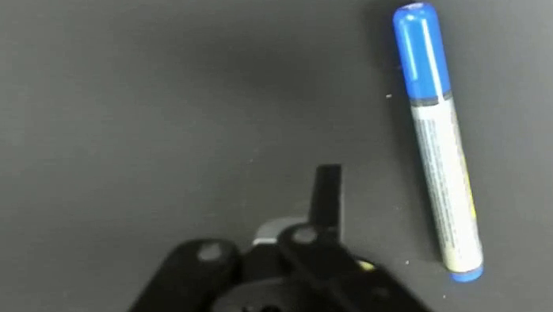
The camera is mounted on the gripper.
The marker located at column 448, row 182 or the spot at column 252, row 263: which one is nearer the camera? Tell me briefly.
The spot at column 252, row 263, it seems.
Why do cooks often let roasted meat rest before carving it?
Resting helps the meat keep more of its juices when it is cut.
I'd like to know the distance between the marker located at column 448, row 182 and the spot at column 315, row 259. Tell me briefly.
Just about 15.1 cm.
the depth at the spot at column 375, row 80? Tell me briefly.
About 24.4 cm from the camera.
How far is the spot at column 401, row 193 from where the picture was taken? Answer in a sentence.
It's roughly 26.5 cm from the lens.
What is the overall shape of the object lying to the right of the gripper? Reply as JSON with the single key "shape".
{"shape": "cylinder"}
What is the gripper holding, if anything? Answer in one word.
Nothing
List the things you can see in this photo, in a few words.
Marker, black gripper, dark grey surface
